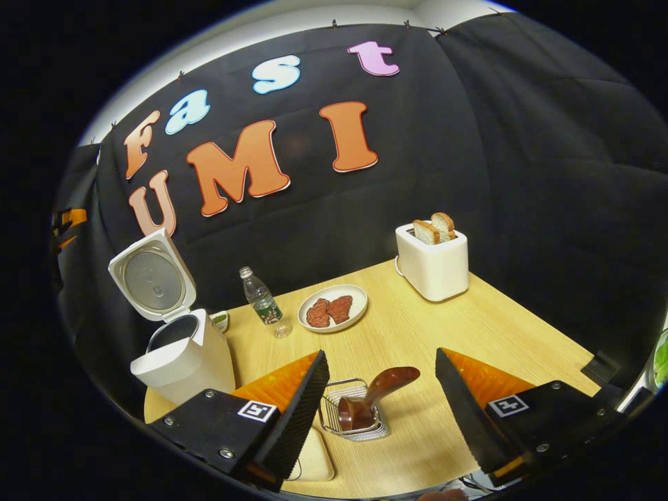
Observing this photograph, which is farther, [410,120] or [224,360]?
[410,120]

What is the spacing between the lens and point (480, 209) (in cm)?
74.1

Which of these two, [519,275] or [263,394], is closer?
[263,394]

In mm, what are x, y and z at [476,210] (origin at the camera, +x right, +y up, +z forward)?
(552, 187, 742)

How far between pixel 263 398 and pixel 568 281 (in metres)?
0.906

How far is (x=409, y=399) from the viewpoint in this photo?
10.13 inches

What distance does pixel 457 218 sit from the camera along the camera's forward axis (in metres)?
0.752

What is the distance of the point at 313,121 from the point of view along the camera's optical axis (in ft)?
2.017

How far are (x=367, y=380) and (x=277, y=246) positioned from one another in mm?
570

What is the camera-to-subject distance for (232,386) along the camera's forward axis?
0.350 meters

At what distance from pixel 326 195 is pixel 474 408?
71.3cm

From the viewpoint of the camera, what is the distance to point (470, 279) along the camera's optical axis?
0.496 metres

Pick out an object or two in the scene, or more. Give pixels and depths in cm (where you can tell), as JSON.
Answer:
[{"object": "wooden table", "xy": [508, 333], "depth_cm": 29.4}, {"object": "small bowl", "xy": [220, 320], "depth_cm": 68.9}, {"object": "white toaster", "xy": [432, 264], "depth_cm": 42.7}, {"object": "wire chopstick holder", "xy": [332, 412]}, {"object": "dark brown wooden spoon", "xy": [391, 380]}, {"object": "cooker", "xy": [186, 358]}]

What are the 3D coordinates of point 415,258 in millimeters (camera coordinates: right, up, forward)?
(180, -20, 477)

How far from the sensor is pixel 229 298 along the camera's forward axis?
83.0cm

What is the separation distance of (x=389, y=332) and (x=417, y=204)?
1.703 feet

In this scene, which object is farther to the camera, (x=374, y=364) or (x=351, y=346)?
(x=351, y=346)

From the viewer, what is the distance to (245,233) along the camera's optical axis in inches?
29.13
